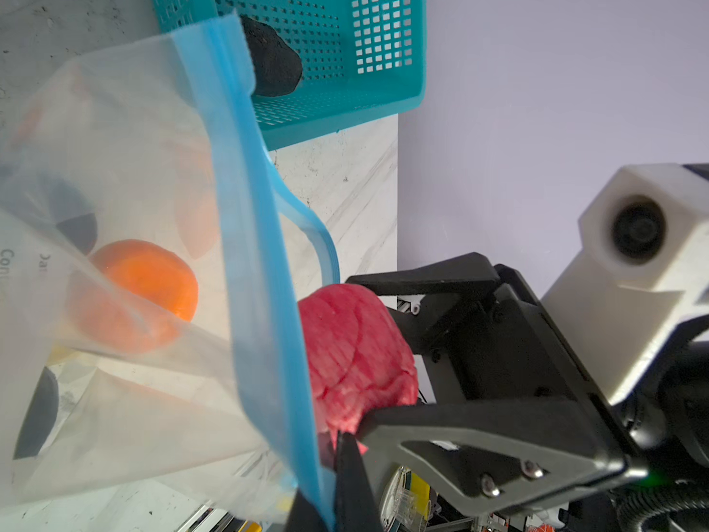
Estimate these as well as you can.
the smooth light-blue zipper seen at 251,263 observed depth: 0.081 meters
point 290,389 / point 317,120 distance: 0.277 meters
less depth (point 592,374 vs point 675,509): Point 592,374
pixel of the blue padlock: Not in view
